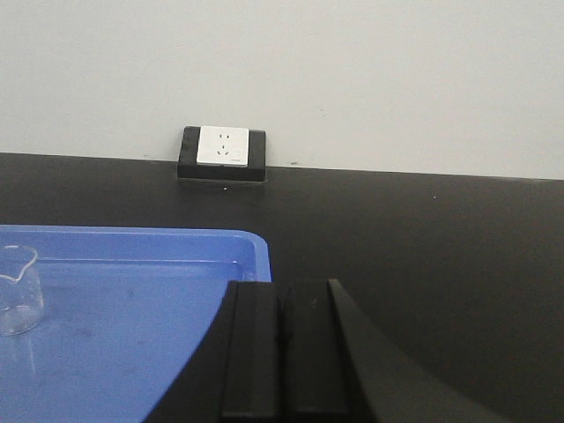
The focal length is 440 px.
Query: How much more distant than the surface at (369, 278) is the surface at (211, 64)? Report lengths in meters.
Result: 0.268
Query: How far do you reckon the surface at (283, 15) is from the surface at (378, 204)? Report lengths in meters.
Result: 0.352
Query: the depth at the surface at (378, 204)? Report lengths in meters.
Result: 0.679
Query: how far is the surface at (211, 64) from the surface at (425, 137) in real life
Report lengths in meters.
Result: 0.413
Query: If I'm looking through this camera, how far away is the surface at (283, 15)? Report lengths in meters.
Result: 0.733
Query: what is distance between the surface at (369, 278) and the surface at (244, 147)
Report lengths in meters.
Result: 0.367
Query: How far does the surface at (425, 137) lie from the point of view of this shot? Report lengths in meters.
Result: 0.829
Query: At what distance from the camera does the surface at (244, 147) appear? Report lengths in meters.
Result: 0.765
